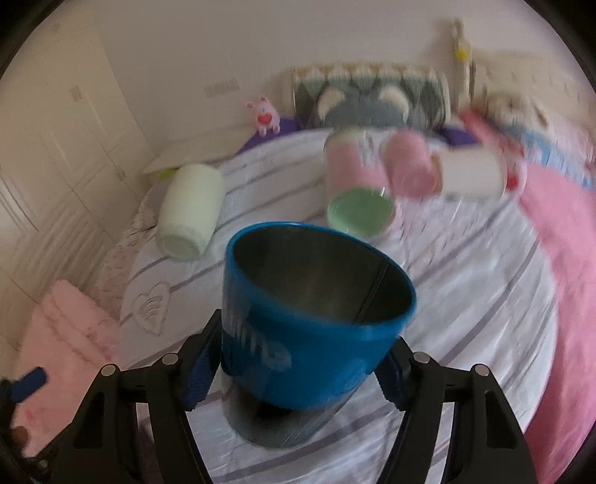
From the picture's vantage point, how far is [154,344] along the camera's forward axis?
0.197 metres

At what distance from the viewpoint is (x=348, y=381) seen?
68 mm

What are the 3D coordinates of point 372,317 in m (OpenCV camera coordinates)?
(0.034, 0.027, 0.094)

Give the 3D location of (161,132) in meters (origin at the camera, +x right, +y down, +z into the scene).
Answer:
(-1.073, -0.994, 1.446)

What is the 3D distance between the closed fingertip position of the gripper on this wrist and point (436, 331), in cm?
11.9

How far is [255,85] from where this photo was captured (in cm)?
104.0

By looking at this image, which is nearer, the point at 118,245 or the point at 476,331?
the point at 476,331

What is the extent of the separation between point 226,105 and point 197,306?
4.670 feet

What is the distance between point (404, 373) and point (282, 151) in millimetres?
401

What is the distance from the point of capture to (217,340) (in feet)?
0.310

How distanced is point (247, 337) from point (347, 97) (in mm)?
950

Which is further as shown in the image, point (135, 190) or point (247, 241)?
point (135, 190)

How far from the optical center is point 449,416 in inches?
4.19

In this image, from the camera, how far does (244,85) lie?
1.049 metres

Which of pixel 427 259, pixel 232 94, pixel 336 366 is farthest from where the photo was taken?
pixel 232 94

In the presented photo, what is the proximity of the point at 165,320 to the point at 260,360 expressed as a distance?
200 millimetres

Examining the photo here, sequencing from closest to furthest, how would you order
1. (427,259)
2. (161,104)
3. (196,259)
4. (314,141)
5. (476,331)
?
(476,331) < (427,259) < (196,259) < (314,141) < (161,104)

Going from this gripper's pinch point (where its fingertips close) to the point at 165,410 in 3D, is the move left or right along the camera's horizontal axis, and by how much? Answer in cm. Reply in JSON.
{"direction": "left", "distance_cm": 4.0}

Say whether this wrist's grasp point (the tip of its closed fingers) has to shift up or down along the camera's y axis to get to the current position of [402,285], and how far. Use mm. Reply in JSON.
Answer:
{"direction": "up", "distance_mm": 25}

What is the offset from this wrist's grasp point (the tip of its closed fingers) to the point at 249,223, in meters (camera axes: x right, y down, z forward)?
(-0.057, -0.075, 0.152)

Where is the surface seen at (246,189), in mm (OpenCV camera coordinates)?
(-71, -98, 332)

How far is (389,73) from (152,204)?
1370 millimetres

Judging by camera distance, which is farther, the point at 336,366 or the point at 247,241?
the point at 247,241

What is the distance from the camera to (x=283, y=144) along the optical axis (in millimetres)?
409

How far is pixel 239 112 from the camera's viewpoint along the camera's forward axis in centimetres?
120.5

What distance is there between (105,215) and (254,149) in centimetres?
164.8

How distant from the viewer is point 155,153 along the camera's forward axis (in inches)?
64.59
